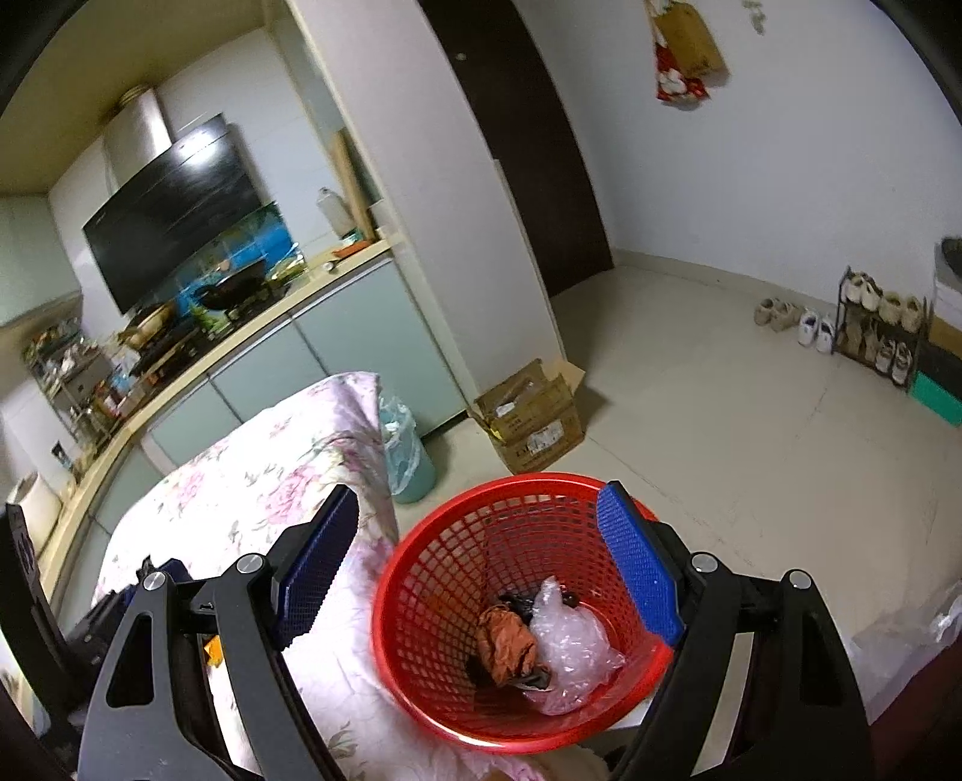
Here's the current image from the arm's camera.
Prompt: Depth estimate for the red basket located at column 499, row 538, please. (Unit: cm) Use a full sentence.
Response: Along the camera's viewing axis, the red basket located at column 499, row 538 is 29.9cm out.

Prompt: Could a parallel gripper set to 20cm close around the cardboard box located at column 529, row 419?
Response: No.

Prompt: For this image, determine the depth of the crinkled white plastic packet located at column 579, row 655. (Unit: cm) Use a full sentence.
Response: The estimated depth of the crinkled white plastic packet located at column 579, row 655 from the camera is 24.0cm.

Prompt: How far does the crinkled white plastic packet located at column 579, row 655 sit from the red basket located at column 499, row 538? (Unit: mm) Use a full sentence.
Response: The real-world distance between the red basket located at column 499, row 538 and the crinkled white plastic packet located at column 579, row 655 is approximately 126mm.

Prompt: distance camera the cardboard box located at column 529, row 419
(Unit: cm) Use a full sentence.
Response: From where the picture was taken, the cardboard box located at column 529, row 419 is about 105.2cm away.

